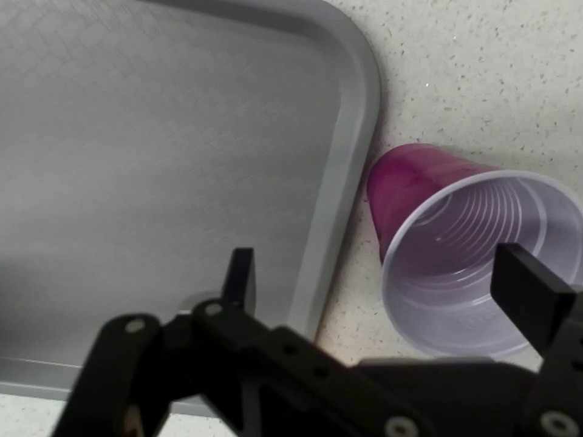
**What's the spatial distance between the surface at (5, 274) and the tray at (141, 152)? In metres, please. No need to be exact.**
A string stretched from the surface at (5, 274) to the tray at (141, 152) would measure 0.13 m.

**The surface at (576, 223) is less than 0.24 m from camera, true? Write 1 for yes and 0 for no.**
1

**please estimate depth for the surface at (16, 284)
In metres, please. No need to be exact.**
The distance from the camera to the surface at (16, 284) is 0.31 m.

